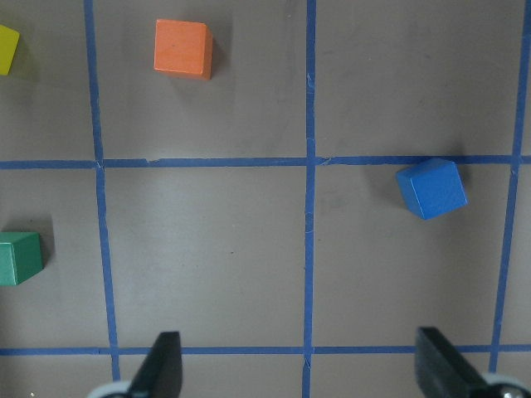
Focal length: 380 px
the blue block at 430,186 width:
0.063 m
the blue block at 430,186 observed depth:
0.398 m
